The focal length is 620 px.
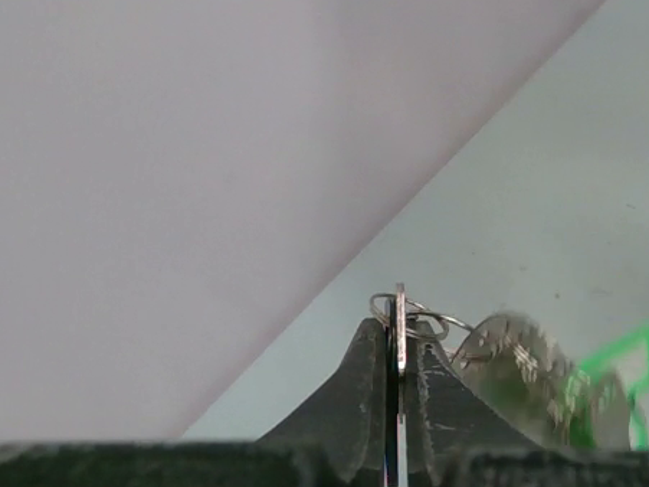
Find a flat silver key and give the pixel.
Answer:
[400,314]

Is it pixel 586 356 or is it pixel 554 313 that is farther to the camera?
pixel 554 313

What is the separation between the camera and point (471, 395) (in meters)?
0.09

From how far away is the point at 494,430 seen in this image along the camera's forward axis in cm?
8.0

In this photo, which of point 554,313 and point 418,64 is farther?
point 418,64

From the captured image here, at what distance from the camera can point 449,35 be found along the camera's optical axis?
65.6 centimetres

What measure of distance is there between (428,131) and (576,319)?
0.29m

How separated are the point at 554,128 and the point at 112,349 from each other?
53.4 cm

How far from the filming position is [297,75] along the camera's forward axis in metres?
0.62

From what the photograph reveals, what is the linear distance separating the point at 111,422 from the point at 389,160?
444 millimetres

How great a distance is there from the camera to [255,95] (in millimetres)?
620

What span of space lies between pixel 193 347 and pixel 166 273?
10.9cm

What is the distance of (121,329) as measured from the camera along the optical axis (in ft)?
2.29

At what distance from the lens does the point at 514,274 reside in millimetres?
574

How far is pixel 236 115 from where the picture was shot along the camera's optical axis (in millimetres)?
624

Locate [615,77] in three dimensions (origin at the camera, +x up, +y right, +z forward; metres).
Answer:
(0.175, 0.304, 0.615)

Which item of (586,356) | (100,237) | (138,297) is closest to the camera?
(586,356)

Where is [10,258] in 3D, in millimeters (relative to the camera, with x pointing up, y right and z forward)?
(-15, -290, 620)
